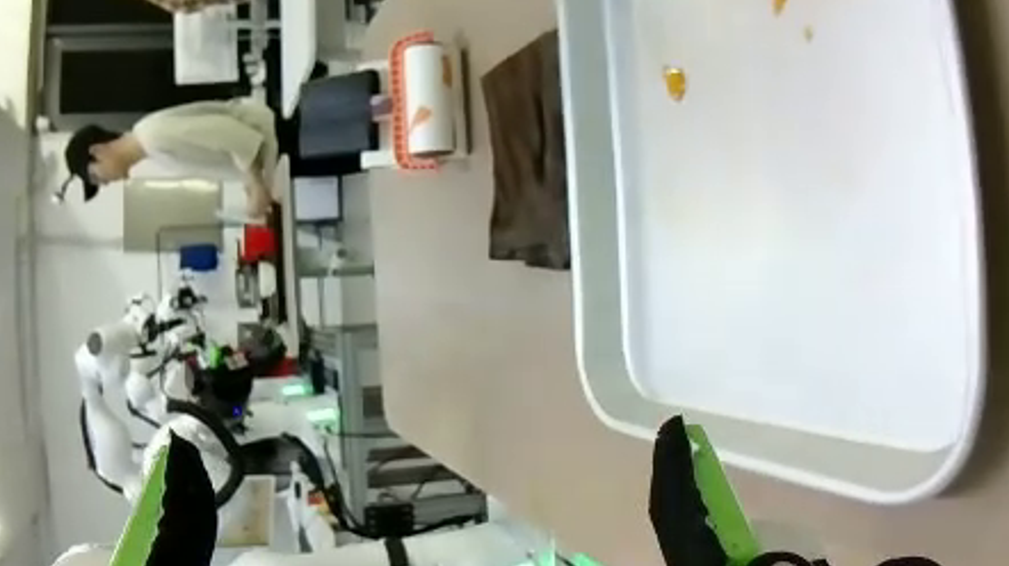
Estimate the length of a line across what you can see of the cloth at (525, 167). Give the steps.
Physical span ~ 16.8 cm
Opposite edges: (521, 47), (530, 266)
Span in the image = sqrt((530 - 521)**2 + (266 - 47)**2) = 219 px
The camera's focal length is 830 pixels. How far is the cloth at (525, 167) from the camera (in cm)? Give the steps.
Distance from the camera = focal length * physical span / span in the image = 830 * 16.8 / 219 = 63.7 cm
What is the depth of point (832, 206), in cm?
31.8
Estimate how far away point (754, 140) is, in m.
0.372
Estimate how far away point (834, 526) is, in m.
0.308
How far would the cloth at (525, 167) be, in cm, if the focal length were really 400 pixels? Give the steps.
Distance from the camera = focal length * physical span / span in the image = 400 * 16.8 / 219 = 30.7 cm
